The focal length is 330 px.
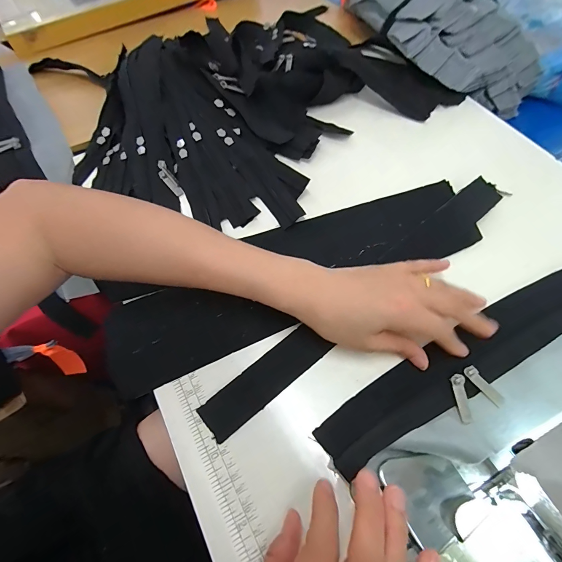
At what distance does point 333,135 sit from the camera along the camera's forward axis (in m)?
0.442

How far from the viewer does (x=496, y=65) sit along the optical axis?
1.464 feet

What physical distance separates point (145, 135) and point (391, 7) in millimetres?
409

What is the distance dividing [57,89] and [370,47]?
1.713ft

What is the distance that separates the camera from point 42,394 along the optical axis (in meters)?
0.554

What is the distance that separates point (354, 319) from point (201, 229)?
0.473 ft

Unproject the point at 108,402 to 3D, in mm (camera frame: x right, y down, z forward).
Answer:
(-318, 223, 606)

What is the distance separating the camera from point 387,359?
303 mm

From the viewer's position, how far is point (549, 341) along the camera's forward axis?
28.7 cm

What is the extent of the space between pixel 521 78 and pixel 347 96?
249 millimetres

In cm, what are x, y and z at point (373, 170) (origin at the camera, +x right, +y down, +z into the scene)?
(11.5, -13.8, 41.3)

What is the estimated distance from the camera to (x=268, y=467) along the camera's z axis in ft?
0.875

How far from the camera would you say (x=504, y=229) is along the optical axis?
353mm

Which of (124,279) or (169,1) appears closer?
(124,279)

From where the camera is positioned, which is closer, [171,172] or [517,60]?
[171,172]

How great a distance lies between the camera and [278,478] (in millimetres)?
263

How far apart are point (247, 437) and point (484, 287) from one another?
0.873 feet

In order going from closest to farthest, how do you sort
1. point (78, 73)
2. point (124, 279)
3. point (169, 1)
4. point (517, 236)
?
point (124, 279) → point (517, 236) → point (78, 73) → point (169, 1)

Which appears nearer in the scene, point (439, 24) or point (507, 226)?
point (507, 226)

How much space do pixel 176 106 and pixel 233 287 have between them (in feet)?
0.989

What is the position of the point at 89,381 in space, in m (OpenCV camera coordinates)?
(-0.340, 0.180, 0.586)

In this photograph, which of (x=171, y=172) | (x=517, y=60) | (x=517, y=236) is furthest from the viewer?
(x=517, y=60)

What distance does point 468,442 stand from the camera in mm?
249
